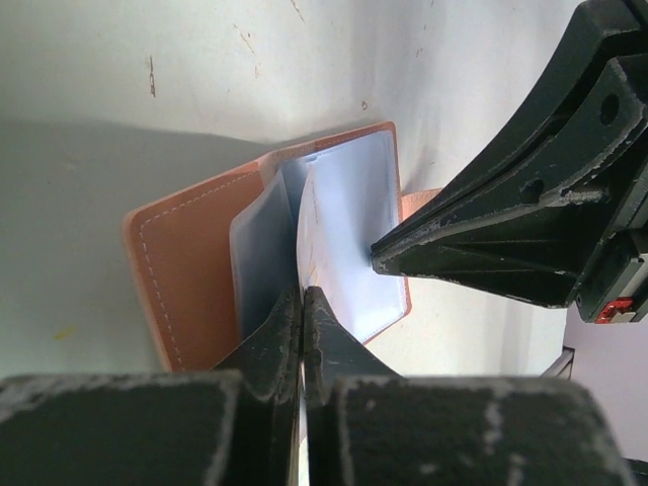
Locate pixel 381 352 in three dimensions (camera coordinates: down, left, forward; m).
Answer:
(0.060, -0.031, 0.240)

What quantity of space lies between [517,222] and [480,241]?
1.6 centimetres

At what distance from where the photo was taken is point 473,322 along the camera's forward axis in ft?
1.122

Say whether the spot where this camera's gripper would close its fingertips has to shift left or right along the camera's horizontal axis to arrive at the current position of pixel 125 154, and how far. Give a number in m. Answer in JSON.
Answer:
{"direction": "left", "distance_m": 0.048}

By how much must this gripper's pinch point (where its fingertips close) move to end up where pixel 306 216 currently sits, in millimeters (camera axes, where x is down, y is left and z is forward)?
(-28, 0, 12)

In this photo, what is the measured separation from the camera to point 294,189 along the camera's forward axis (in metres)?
0.158

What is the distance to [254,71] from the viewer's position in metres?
0.151

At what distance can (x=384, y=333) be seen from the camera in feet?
0.788

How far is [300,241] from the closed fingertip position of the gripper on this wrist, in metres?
0.020

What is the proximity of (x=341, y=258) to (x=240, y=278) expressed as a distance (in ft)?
0.190

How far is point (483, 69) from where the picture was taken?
299mm

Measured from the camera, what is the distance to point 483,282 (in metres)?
0.185

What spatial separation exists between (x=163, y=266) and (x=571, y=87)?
0.133 m

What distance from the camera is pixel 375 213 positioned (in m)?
0.202

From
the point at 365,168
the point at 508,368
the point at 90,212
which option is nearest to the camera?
the point at 90,212

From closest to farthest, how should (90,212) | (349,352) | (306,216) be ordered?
(349,352) < (90,212) < (306,216)

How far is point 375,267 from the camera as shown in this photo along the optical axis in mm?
198

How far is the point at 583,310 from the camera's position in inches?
6.79

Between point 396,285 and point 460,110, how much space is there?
129 millimetres

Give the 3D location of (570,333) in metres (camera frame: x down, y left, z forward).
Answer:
(0.142, -0.385, 0.689)

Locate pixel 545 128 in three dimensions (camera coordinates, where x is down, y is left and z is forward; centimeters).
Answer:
(-3.8, -7.2, 14.4)

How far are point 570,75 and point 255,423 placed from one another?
141mm

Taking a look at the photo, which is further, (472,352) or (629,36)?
(472,352)

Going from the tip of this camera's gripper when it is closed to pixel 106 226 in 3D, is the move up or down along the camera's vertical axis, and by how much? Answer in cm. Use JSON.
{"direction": "up", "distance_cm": 2.3}

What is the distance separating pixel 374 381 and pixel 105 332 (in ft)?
0.361

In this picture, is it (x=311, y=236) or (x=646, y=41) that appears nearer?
(x=646, y=41)

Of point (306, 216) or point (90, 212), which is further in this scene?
point (306, 216)
